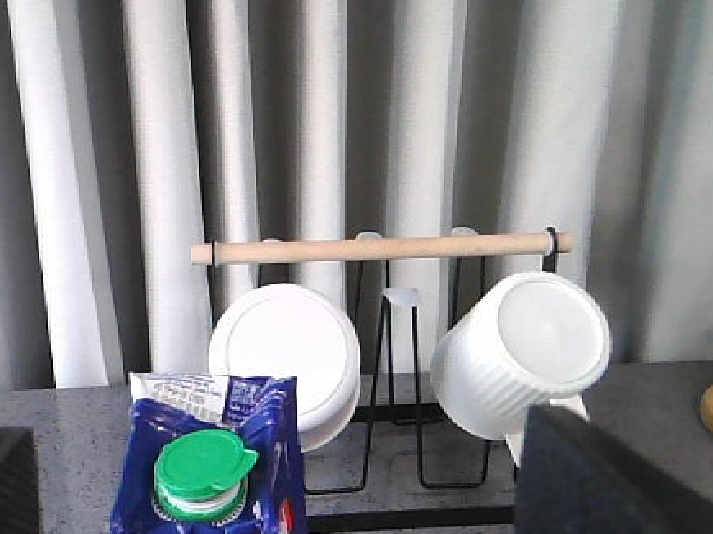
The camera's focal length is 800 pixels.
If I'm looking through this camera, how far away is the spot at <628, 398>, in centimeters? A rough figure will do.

70 cm

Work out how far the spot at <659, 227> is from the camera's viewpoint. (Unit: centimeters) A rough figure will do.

71 cm

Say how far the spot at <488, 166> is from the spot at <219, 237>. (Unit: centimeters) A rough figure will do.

23 cm

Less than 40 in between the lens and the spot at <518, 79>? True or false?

true

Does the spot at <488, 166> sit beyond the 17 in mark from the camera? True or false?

true

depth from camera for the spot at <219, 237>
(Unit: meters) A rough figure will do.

0.64 m

